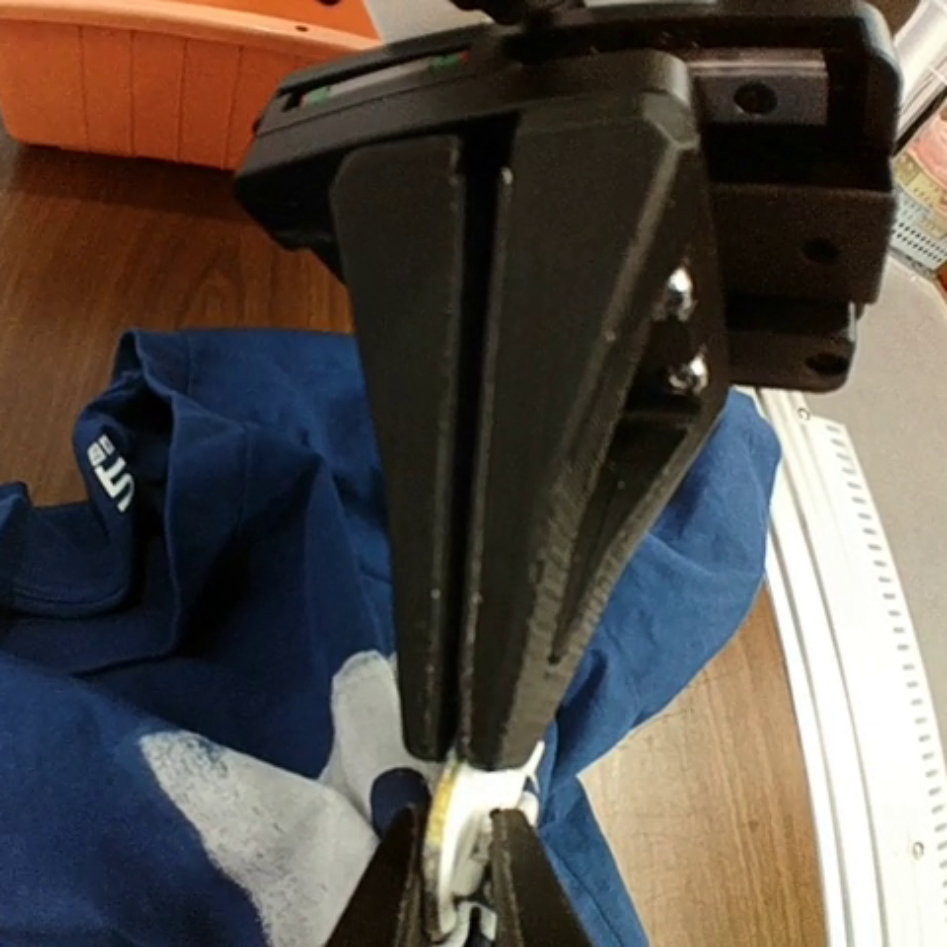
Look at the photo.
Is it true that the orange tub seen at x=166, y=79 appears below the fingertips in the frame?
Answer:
No.
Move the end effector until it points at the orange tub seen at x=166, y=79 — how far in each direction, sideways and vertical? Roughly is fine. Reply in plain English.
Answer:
Jog 13 centimeters left and 16 centimeters up.
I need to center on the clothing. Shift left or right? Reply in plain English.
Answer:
I'd say left.
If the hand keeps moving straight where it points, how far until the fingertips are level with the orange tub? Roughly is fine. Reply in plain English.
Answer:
24 centimeters forward.
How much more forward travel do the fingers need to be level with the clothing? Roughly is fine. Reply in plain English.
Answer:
Around 4 centimeters forward.
